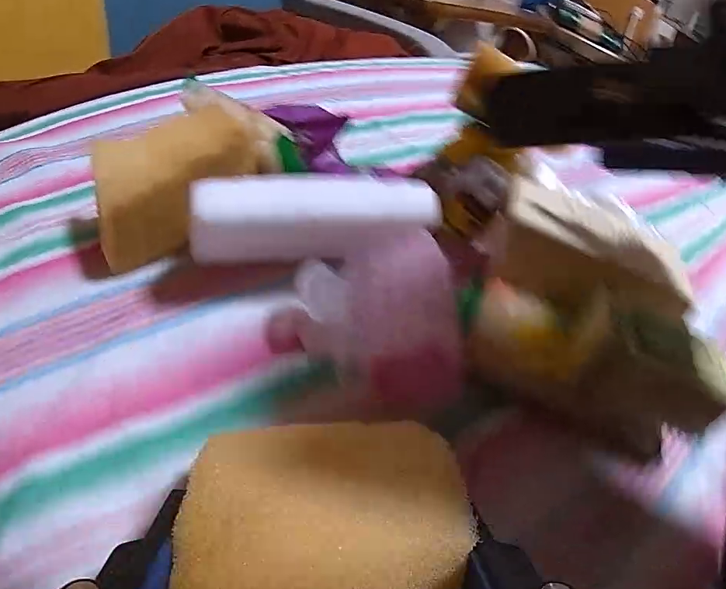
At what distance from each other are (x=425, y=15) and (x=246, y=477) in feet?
3.318

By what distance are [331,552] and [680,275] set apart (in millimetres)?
203

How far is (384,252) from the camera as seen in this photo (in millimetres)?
195

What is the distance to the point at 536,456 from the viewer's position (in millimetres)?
167

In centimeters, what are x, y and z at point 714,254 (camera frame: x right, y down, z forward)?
(31.5, -5.0, 34.3)

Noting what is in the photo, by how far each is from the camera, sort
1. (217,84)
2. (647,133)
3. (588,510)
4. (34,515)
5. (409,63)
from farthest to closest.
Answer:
1. (409,63)
2. (217,84)
3. (588,510)
4. (34,515)
5. (647,133)

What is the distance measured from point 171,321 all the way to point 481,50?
190 mm

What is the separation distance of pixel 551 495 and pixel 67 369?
0.191m

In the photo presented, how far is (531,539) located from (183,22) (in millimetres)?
631

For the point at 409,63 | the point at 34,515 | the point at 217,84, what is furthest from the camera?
the point at 409,63

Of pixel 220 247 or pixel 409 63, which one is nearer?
pixel 220 247

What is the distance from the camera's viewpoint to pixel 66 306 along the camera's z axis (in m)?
0.181

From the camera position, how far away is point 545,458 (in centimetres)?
16.7

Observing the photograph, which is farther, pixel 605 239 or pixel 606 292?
pixel 605 239

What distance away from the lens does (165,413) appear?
154 mm

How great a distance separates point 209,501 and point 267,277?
0.429ft

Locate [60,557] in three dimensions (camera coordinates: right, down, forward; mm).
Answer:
(-92, 78, 108)

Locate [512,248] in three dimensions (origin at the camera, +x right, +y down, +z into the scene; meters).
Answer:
(0.066, -0.021, 0.202)

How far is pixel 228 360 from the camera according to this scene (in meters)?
0.176

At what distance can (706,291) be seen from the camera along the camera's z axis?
292 mm

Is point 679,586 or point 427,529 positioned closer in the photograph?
point 427,529

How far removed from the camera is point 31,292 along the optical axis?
7.23 inches

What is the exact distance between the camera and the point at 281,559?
0.285 ft
